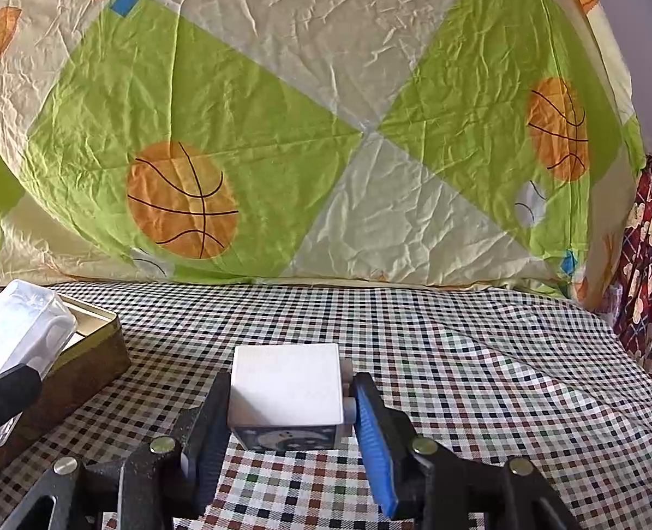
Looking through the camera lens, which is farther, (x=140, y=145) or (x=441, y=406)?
(x=140, y=145)

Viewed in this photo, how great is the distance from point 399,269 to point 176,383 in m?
0.312

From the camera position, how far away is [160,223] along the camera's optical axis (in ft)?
1.314

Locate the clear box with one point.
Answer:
(9,334)

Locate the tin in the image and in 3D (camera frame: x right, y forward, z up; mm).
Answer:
(96, 350), at (-191, 227, -69)

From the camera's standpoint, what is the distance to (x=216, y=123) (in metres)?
0.370

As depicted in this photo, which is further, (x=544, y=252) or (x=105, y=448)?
(x=544, y=252)

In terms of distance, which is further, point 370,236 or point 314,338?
point 370,236

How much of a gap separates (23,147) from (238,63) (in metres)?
0.364

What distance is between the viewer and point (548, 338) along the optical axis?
0.333m

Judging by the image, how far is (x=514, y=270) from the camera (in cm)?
44.5

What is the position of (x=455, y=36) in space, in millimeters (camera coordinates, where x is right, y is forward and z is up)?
(182, 350, 309)

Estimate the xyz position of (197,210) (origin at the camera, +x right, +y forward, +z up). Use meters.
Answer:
(-0.162, 0.401, 0.072)

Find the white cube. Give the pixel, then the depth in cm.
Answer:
(287,386), 10.4 cm

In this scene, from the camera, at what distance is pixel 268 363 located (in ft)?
0.360

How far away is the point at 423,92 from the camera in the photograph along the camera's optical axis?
14.72 inches

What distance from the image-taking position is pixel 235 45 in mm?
341

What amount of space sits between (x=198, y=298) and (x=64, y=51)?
17.32 inches

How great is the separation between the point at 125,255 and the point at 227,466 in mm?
376

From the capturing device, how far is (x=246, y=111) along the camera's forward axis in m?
0.369
